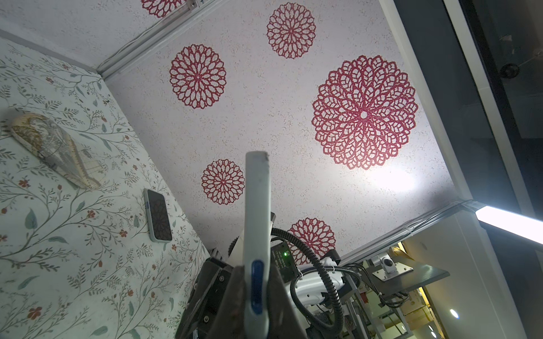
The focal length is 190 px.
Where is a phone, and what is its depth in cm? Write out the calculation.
Position in the image: (155, 201)
Endpoints: (153, 191), (161, 242)
Span in the image = √((161 − 153)² + (242 − 191)²) = 52 px
Physical span ≈ 14.3 cm
Distance from the camera = focal length × physical span / span in the image = 190 × 14.3 / 52 = 52.2 cm
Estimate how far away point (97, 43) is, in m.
0.57
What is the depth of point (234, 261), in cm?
24.1
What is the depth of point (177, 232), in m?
0.58
